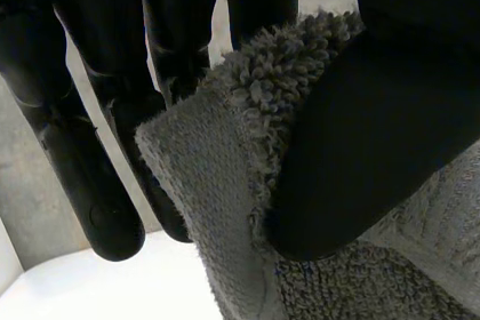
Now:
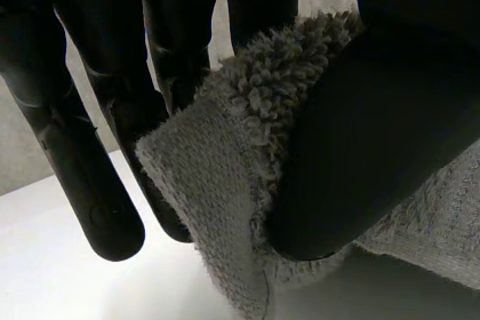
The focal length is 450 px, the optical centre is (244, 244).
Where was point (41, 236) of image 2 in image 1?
[129, 305]
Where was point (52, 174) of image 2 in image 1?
hidden
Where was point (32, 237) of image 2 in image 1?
[119, 304]
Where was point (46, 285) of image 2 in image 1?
out of view
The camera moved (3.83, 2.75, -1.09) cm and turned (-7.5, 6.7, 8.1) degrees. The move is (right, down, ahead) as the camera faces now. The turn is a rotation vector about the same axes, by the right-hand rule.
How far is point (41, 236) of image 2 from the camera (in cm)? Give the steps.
In image 1: (129, 305)
Lens distortion: small
Corrected for the turn = (129, 305) rotated by (7.5, -6.7, -8.1) degrees = (79, 267)
Parallax in x = 79 - 41 = 38 px
Pixels from centre = 79 - 244 = -165 px
Depth = (focal length * move right - pixels from centre * move ahead) / parallax = (450 * 3.83 - (-165) * (-1.09)) / 38 = (1723.5 - 179.85) / 38 = 1543.65 / 38 = 40.6 cm
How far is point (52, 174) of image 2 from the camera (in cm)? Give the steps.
In image 1: hidden, so can't triangulate
Depth ≈ 60.6 cm
